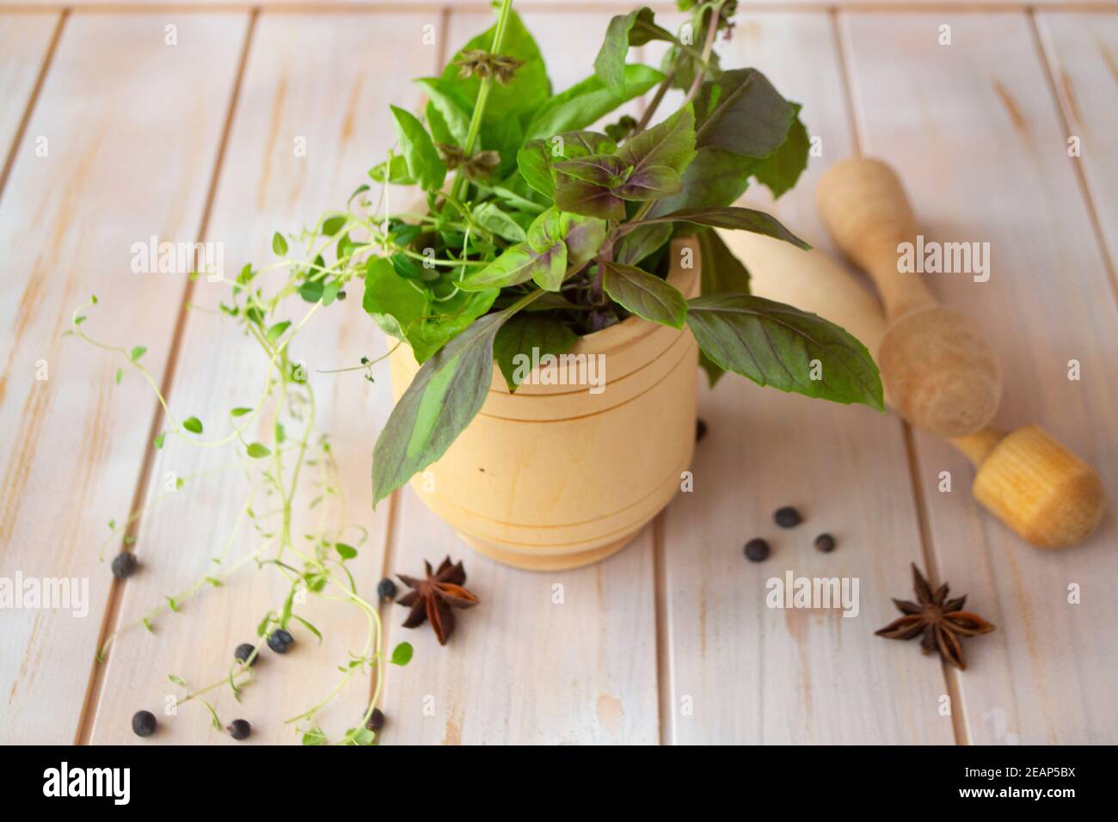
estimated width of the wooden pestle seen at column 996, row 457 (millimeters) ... 42
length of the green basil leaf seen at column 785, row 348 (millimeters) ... 54
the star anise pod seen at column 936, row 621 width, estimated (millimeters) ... 29
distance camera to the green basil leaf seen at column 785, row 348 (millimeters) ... 493
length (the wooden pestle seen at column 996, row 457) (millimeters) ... 145
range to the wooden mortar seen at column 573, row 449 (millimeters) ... 519
